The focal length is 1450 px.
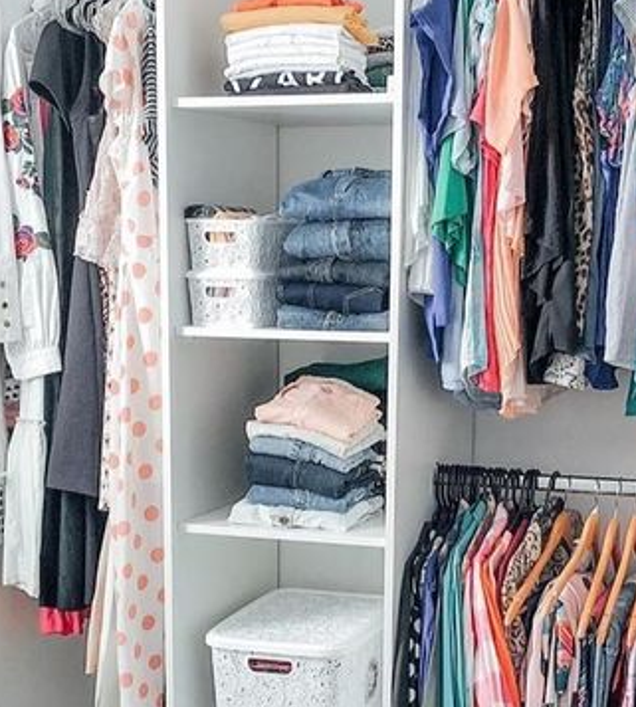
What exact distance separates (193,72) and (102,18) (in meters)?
0.24

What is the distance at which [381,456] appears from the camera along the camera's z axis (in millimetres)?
2812

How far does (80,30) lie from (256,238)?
0.59 meters

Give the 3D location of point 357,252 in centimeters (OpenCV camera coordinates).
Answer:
(7, -18, 266)

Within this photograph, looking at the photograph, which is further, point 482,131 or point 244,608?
point 244,608

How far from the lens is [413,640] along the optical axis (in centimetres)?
268

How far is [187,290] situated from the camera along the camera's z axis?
9.08ft

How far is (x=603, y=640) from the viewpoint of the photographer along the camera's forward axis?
2585 millimetres

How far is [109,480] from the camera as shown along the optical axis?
9.15 feet

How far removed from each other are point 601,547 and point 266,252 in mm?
870

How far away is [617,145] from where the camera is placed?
2.50 meters

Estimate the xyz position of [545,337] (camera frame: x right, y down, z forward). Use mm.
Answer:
(399, -27, 2533)

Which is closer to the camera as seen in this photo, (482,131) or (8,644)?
(482,131)

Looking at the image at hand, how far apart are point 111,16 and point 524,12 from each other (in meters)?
0.85

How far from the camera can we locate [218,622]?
2.90 metres

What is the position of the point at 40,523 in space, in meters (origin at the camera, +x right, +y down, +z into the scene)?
(-0.55, 0.34, 2.90)

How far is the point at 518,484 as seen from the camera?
2896mm

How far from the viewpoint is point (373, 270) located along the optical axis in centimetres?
266

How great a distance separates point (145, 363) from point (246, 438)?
0.36 meters

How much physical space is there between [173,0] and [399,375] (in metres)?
0.80
